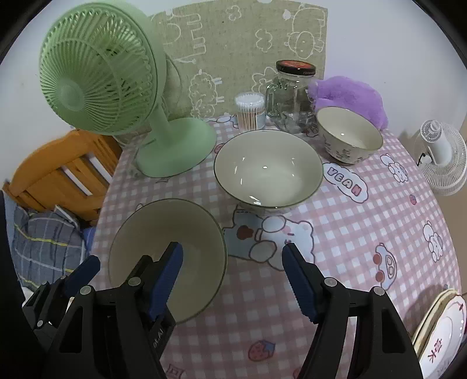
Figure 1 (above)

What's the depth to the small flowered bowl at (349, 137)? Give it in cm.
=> Around 27.0 cm.
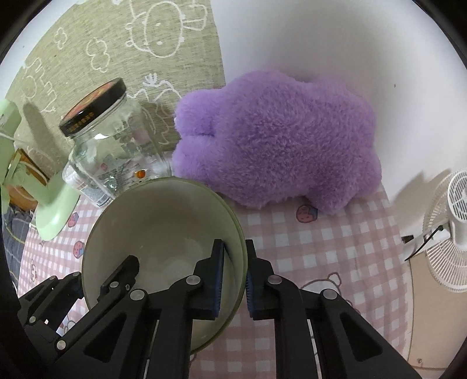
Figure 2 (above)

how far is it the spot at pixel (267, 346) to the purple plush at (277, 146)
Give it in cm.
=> Around 16.8 cm.
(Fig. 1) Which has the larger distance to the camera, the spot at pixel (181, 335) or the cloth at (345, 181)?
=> The cloth at (345, 181).
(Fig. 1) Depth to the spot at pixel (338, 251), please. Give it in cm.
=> Around 19.7 cm.
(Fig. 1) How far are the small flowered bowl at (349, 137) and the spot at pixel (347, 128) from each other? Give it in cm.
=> Around 1.9 cm.
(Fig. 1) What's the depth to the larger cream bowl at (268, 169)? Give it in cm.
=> Around 24.9 cm.
